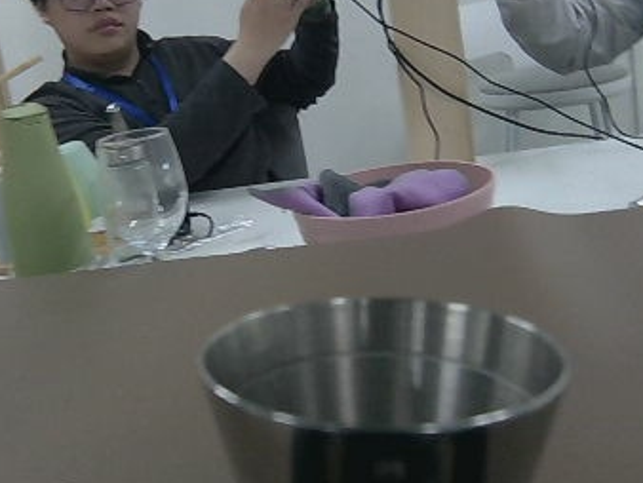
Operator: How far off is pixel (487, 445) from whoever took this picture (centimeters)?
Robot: 14.5
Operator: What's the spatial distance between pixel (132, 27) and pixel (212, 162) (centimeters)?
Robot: 21.5
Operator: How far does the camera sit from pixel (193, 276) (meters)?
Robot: 0.629
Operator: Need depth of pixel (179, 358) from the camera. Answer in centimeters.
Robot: 53.0
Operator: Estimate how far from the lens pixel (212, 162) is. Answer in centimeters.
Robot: 111.6
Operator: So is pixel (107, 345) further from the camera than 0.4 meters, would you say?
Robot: Yes.
